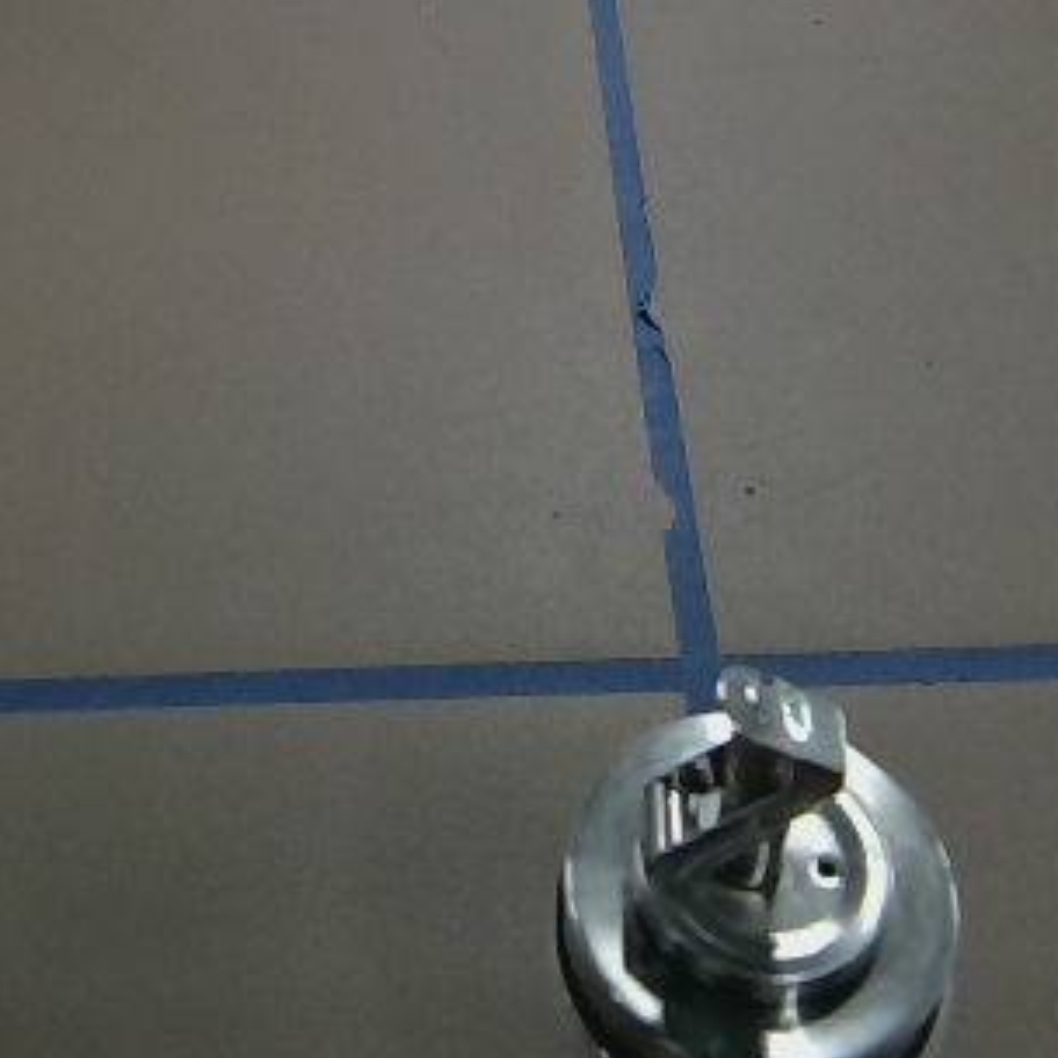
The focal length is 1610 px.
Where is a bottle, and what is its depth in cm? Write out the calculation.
Pixel: (760, 899)
Opposite edges: (598, 1052), (914, 795)
Size in pixels = √((914 − 598)² + (1052 − 795)²) = 407 px
True size ≈ 5.5 cm
Distance from the camera = focal length × true size ÷ size in pixels = 1610 × 5.5 ÷ 407 = 21.8 cm
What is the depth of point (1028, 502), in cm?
44.4
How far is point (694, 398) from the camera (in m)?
0.477
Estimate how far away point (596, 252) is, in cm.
51.9
